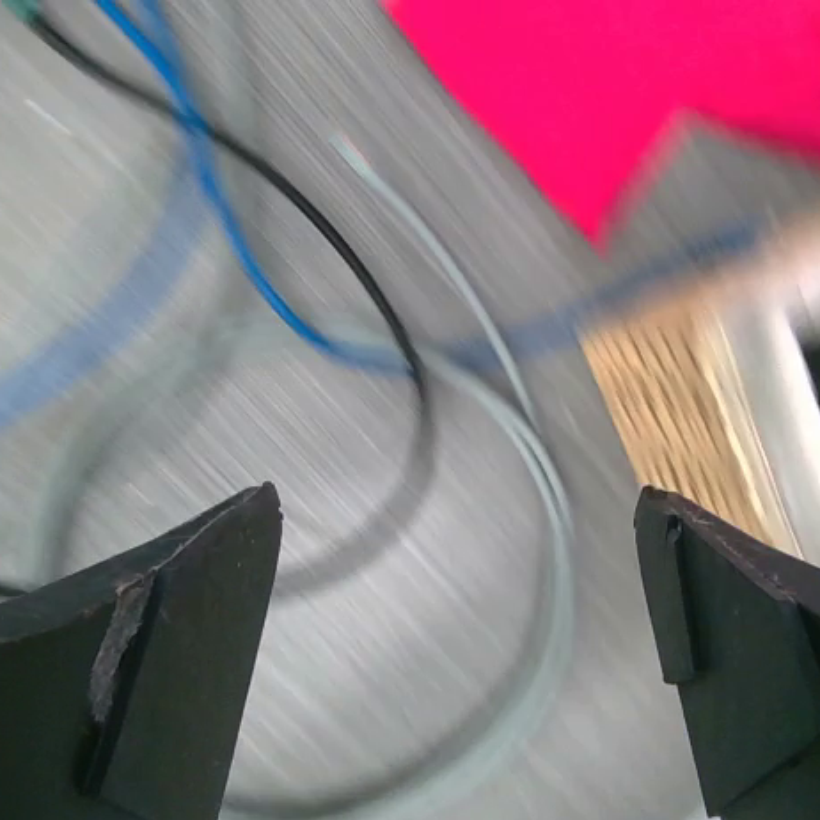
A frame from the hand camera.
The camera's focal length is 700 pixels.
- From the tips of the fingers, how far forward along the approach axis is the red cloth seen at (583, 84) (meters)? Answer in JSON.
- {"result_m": 0.270}
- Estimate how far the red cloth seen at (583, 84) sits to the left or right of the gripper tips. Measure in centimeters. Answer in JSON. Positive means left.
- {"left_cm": -5.6}
